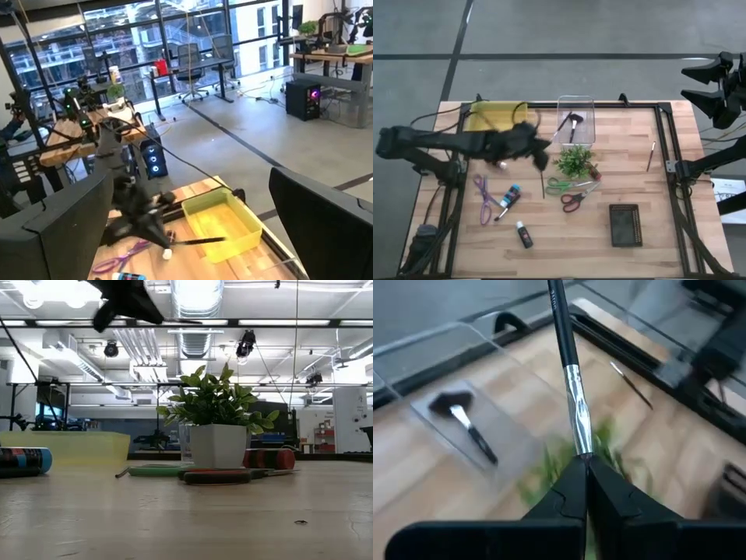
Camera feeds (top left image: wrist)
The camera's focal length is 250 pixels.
The distance between the lens and the spot at pixel (224, 260) is 76.0 cm.
The distance between the lens and the spot at pixel (115, 85) is 262.0 cm.
The distance between the lens and the spot at pixel (64, 205) is 7.0 cm.
The distance between the lens and the spot at pixel (158, 220) is 52.5 cm.
The distance between the lens and the spot at pixel (150, 269) is 77.0 cm.
The distance between the lens and the spot at pixel (185, 92) is 521.1 cm.
